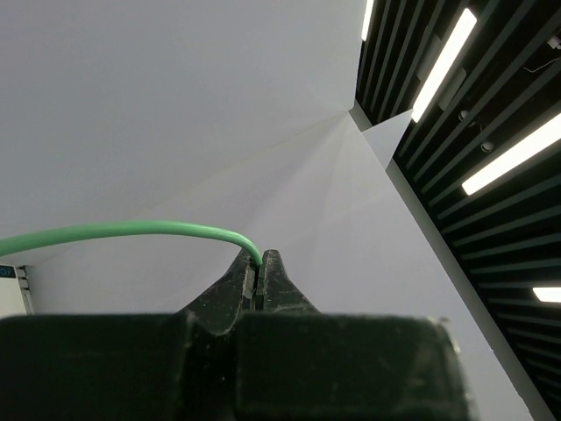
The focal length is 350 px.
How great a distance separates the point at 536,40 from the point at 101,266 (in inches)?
91.23

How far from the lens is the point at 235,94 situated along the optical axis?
2.116 ft

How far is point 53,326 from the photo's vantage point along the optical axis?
0.111ft

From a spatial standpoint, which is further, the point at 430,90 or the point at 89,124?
the point at 430,90

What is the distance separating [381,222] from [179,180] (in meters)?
0.50

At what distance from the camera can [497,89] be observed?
216.7cm

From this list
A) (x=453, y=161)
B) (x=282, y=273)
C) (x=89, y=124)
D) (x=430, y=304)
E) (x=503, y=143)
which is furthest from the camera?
(x=453, y=161)

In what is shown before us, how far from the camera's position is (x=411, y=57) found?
9.888 ft

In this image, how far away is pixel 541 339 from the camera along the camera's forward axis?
2663 millimetres

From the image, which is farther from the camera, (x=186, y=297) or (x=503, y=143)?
(x=503, y=143)

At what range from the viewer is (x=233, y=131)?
75.7cm

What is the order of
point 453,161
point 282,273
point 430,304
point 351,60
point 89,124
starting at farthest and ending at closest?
point 453,161 > point 430,304 > point 351,60 > point 89,124 > point 282,273

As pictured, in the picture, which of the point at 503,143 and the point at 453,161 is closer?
the point at 503,143

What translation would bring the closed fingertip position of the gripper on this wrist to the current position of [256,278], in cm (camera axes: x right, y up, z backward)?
(0.0, -0.3, 4.3)

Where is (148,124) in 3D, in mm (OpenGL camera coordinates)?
(-226, 160, -618)

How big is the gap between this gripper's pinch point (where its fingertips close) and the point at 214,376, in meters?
0.09

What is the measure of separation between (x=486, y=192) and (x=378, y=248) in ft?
7.32

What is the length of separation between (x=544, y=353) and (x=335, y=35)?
3.23 meters

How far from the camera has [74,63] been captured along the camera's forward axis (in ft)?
1.47

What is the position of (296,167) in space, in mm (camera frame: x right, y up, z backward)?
(59, 120, -888)

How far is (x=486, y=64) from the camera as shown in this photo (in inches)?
85.85

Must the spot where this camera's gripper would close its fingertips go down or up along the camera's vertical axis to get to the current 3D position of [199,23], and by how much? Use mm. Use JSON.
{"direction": "up", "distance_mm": 280}

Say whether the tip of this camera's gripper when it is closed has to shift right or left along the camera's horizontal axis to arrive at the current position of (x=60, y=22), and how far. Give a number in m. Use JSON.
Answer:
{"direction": "left", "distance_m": 0.242}

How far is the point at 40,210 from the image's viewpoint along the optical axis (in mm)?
706

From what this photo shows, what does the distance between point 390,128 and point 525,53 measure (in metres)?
1.53

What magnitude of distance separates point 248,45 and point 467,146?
8.372 feet

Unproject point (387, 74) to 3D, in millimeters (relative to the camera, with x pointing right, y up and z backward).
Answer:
(1133, 1390, -3426)
